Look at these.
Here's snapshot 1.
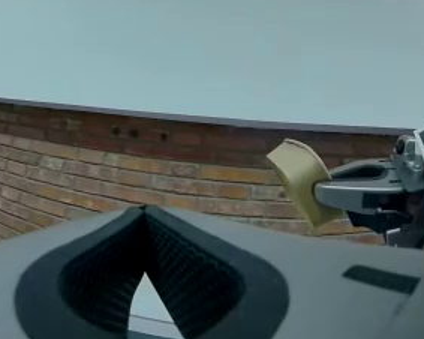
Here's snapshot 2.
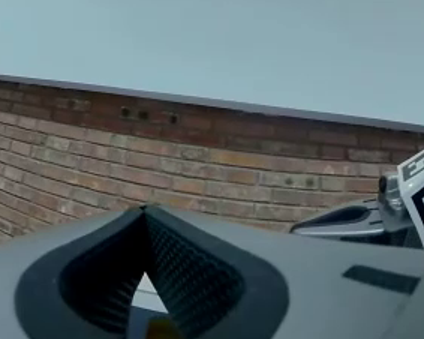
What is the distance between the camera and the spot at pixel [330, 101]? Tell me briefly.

Close to 789 millimeters.

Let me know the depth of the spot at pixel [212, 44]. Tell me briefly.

Estimated at 728 millimeters.

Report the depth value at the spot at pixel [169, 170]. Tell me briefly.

828 millimeters or so.

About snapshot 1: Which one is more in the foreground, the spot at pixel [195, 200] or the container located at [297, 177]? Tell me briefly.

That would be the container located at [297, 177].

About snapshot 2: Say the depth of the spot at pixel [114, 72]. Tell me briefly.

674 millimeters.

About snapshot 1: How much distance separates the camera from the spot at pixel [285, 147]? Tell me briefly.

Roughly 347 millimeters.

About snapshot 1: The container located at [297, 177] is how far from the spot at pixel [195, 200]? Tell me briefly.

About 570 millimeters, straight-line.

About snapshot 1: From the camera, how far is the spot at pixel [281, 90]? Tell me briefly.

I'd estimate 777 millimeters.

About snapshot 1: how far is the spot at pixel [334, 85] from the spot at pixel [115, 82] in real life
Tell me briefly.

I'd say 802 millimeters.

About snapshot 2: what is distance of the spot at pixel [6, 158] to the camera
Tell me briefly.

Close to 726 millimeters.

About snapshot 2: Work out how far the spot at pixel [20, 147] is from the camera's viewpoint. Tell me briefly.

The depth is 736 millimeters.

